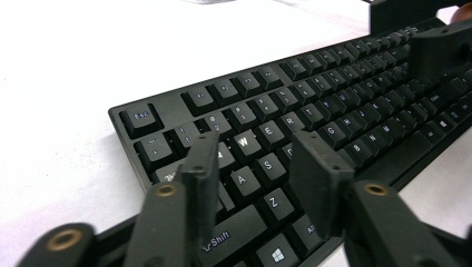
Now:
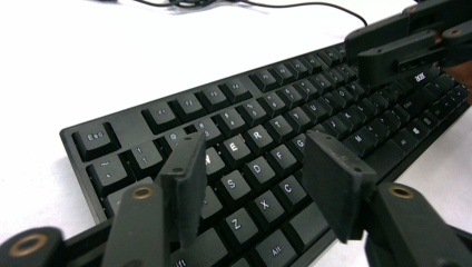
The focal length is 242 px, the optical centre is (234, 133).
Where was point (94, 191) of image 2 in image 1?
[142, 166]
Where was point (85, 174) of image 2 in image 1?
[133, 150]
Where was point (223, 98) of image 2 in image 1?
[256, 85]
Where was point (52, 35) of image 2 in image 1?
[91, 21]
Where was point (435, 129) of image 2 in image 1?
[462, 123]
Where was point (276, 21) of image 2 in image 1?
[301, 13]
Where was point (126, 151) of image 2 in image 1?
[170, 131]
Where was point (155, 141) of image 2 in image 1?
[195, 123]
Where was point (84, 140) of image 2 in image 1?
[131, 119]
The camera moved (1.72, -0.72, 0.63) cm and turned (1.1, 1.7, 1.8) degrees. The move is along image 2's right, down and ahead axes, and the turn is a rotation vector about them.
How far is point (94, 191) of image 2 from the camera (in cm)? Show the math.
In image 1: (142, 166)
Lens distortion: small
Corrected for the turn = (142, 166) rotated by (-1.1, -1.7, -1.8) degrees = (135, 174)
Disparity in x = 135 - 94 = 41 px
Pixels from centre = 135 - 234 = -99 px
Depth = (focal length * move right - pixels from centre * move ahead) / disparity = (242 * 1.72 - (-99) * 0.63) / 41 = (416.24 - (-62.37)) / 41 = 478.61 / 41 = 11.7 cm
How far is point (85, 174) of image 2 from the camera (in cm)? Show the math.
In image 1: (133, 150)
Lens distortion: small
Corrected for the turn = (133, 150) rotated by (-1.1, -1.7, -1.8) degrees = (125, 158)
Disparity in x = 125 - 85 = 40 px
Pixels from centre = 125 - 234 = -109 px
Depth = (focal length * move right - pixels from centre * move ahead) / disparity = (242 * 1.72 - (-109) * 0.63) / 40 = (416.24 - (-68.67)) / 40 = 484.91 / 40 = 12.1 cm
